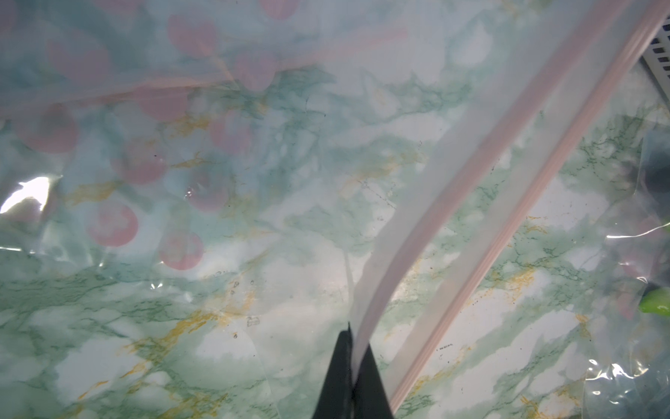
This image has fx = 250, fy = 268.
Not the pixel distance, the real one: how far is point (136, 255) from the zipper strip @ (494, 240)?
276 millimetres
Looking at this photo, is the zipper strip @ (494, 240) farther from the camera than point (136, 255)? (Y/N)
Y
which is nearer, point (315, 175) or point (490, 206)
Point (315, 175)
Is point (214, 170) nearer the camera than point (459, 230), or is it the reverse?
Point (214, 170)
